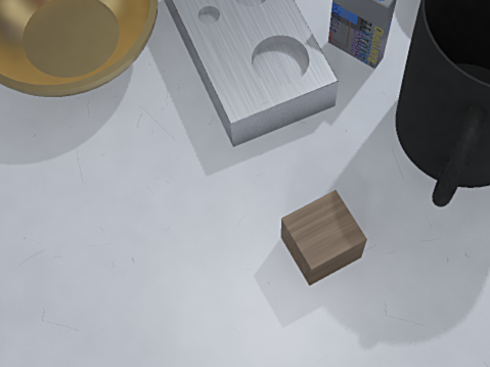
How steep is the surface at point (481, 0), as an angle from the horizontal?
About 88°.
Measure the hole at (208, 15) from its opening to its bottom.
About 6 millimetres.
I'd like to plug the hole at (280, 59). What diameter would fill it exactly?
About 37 millimetres.
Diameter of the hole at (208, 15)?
About 14 millimetres.
